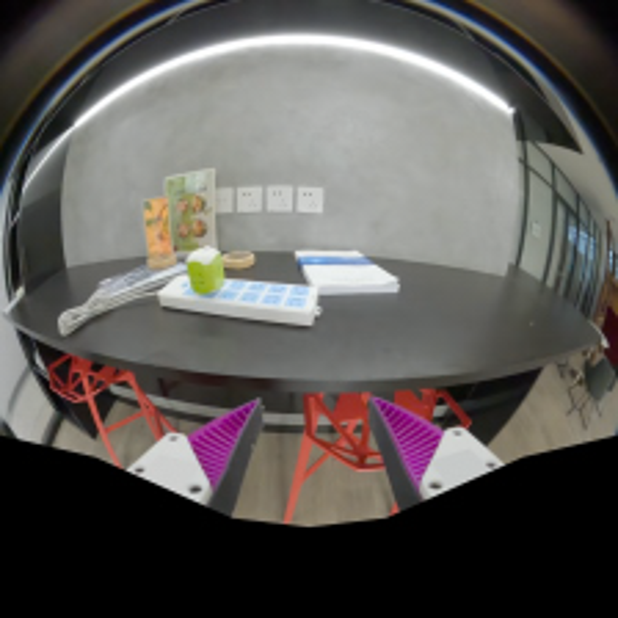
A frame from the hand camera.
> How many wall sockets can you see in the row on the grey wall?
There are four wall sockets in the row.
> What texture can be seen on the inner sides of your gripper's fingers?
They have a row of purple ridges.
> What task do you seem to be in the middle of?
I seem to be getting ready to handle the things on the dark table, with my gripper open and empty.
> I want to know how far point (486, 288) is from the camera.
About 65.8cm
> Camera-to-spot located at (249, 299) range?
About 41.9cm
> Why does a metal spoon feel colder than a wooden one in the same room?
Metal conducts heat away from your hand faster than wood does.
